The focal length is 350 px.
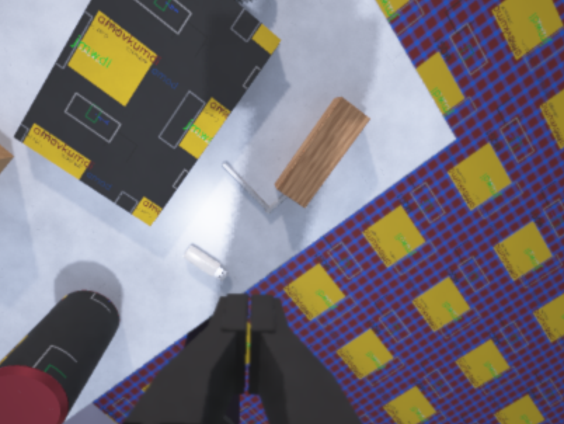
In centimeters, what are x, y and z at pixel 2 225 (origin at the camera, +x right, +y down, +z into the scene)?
(-27.4, 1.3, 32.8)

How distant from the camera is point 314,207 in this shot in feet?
1.169

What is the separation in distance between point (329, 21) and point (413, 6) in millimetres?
888

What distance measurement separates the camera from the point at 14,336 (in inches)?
14.17

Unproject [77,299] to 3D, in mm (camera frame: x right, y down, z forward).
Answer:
(-200, 86, 332)

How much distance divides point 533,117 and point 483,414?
1157mm

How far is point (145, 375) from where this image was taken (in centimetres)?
126.1

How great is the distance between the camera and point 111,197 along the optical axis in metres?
0.316

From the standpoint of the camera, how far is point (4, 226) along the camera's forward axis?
0.329 m

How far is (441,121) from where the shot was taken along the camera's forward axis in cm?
34.6

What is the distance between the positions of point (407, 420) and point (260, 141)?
59.74 inches

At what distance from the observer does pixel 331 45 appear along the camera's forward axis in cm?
31.8

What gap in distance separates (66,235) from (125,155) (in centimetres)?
10.9

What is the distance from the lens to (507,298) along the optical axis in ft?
4.343
